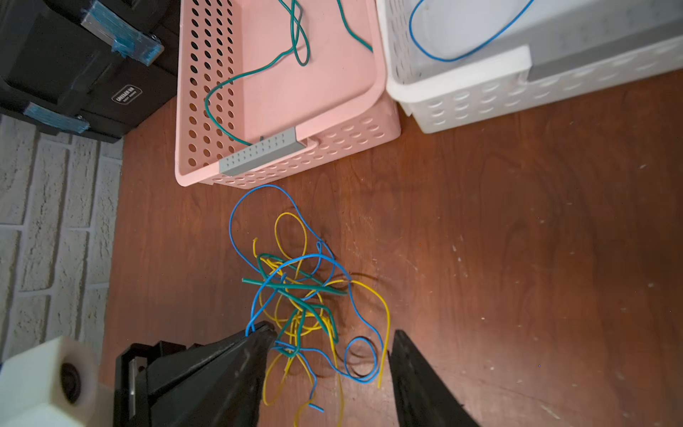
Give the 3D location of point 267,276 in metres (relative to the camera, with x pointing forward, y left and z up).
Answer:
(0.264, 0.069, -0.069)

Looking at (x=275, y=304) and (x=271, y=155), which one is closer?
(x=271, y=155)

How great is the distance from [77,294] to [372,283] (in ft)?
2.021

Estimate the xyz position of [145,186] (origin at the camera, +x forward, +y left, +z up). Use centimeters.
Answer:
(43.3, 33.3, 3.8)

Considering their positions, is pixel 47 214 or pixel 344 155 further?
pixel 47 214

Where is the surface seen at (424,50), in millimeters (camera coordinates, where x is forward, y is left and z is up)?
(205, -81, 127)

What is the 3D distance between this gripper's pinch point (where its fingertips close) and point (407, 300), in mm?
118

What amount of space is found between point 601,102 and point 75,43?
1.747ft

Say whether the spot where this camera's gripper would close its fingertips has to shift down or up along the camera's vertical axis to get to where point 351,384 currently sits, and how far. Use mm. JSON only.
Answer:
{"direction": "down", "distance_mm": 91}

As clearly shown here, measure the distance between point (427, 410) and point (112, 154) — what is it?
2.402 ft

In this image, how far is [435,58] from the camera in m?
0.201

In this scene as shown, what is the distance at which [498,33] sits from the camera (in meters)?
0.181

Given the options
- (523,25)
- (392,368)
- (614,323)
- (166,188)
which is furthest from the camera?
(166,188)

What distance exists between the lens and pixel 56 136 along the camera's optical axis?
452 mm

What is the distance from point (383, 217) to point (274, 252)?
0.127 meters

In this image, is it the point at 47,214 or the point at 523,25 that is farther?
the point at 47,214

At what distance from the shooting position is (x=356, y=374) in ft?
0.675

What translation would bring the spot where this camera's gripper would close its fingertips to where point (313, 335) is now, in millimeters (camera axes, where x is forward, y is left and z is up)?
(135, 16, -62)

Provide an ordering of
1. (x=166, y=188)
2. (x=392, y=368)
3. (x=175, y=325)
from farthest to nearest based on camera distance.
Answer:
(x=166, y=188) → (x=175, y=325) → (x=392, y=368)

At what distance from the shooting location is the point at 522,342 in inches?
6.19

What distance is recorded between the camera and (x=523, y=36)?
174 mm

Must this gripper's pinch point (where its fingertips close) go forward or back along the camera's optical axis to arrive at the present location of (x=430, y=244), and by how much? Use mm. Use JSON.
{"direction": "forward", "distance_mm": 95}

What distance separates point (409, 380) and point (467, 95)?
0.131 meters

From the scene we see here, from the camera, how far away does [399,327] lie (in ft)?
0.636

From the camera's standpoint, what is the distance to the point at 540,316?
154 mm

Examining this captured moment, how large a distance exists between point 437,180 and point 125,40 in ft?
1.293

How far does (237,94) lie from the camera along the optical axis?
1.011ft
